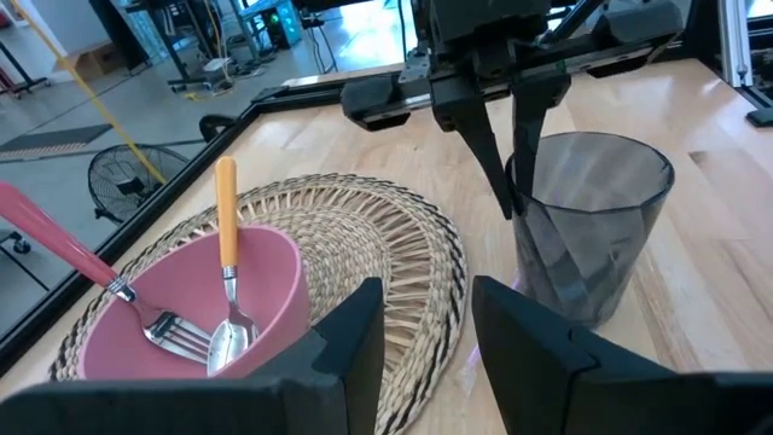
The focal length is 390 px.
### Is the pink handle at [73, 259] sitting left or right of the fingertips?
left

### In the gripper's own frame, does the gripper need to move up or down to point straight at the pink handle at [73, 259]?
down

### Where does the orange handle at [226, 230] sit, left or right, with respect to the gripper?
left

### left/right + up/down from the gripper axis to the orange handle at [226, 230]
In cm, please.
14.0 left; 5.7 down

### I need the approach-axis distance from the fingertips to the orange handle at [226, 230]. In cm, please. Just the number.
19.0

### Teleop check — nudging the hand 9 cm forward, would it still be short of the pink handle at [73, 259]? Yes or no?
yes

